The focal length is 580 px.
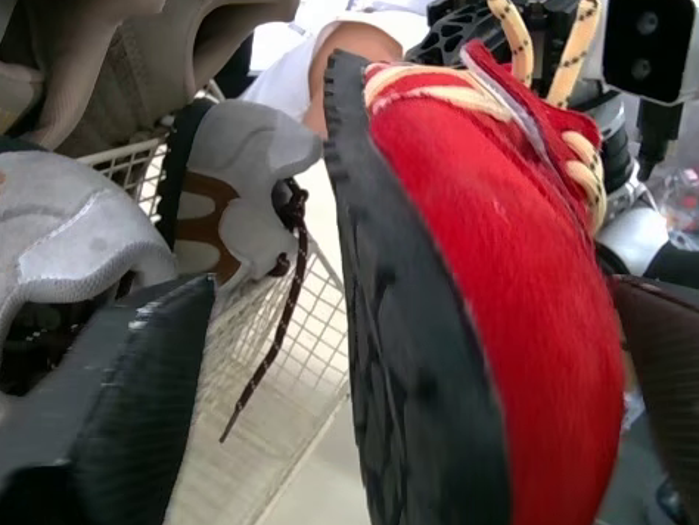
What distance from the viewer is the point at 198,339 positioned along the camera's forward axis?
0.305 feet

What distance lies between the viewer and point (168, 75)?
0.246 meters

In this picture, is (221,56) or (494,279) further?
(221,56)

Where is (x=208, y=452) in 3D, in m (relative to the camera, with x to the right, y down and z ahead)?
(-0.089, 0.120, 0.372)

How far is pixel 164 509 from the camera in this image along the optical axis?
3.15 inches

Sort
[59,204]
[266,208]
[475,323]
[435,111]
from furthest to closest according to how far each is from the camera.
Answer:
[266,208], [59,204], [435,111], [475,323]

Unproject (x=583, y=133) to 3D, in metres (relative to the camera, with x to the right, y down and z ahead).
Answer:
(0.053, -0.029, 0.128)

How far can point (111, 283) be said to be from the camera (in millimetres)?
158

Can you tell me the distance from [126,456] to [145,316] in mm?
17

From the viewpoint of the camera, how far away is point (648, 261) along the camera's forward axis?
0.379 metres

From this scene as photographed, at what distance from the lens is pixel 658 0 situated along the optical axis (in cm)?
21.1

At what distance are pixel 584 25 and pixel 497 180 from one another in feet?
0.327

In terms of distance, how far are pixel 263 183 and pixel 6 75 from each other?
11.0 centimetres

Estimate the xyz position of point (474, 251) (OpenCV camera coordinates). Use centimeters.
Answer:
(1.6, -0.1, 7.4)

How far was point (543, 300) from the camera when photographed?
7.4 cm

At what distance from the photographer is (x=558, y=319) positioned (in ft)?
0.244

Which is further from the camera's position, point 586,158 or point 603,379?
point 586,158

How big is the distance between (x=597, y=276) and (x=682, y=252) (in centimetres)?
35.3

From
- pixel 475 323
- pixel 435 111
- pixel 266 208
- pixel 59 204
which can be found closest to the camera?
pixel 475 323

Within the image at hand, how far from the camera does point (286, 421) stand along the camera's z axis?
1.382ft

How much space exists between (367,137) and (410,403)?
46 mm

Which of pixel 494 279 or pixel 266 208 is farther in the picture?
pixel 266 208
